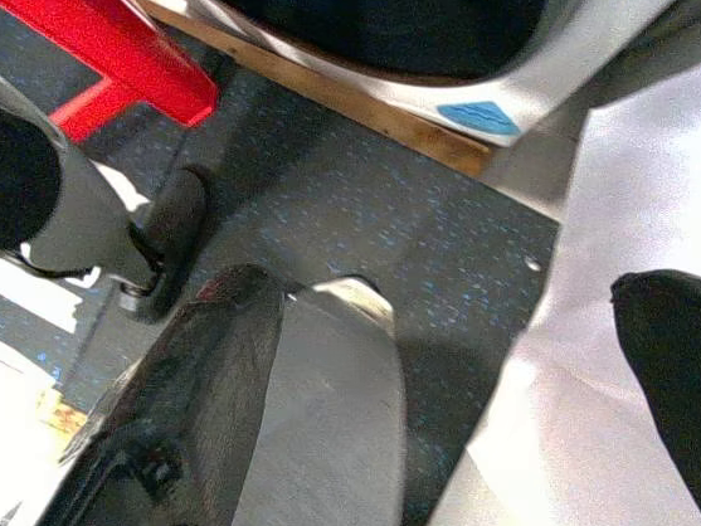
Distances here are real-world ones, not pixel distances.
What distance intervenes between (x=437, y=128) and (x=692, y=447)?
0.606m

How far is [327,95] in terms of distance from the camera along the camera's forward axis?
2.127ft

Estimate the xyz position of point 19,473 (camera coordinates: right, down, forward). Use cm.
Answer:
(-43.1, 27.5, 67.4)

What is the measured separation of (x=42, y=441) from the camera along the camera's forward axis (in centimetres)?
66.9

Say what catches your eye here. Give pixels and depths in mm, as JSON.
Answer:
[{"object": "red bar", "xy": [105, 39], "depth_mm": 445}, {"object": "dark floor", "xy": [381, 215], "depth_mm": 601}]

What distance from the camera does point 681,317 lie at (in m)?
0.077

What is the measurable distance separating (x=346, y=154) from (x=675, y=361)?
548 mm

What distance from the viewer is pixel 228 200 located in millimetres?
619

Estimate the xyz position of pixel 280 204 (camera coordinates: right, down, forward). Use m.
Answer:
(-0.084, -0.069, 0.613)

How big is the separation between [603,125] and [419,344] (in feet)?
1.153

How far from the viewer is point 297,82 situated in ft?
2.131

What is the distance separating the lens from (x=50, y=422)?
0.667m

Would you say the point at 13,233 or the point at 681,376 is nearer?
the point at 681,376

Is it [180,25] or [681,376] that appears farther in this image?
[180,25]

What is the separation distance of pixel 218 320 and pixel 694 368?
70mm

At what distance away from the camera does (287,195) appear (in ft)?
2.009

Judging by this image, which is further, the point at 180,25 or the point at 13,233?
the point at 180,25

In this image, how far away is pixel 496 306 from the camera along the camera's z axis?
0.581 metres
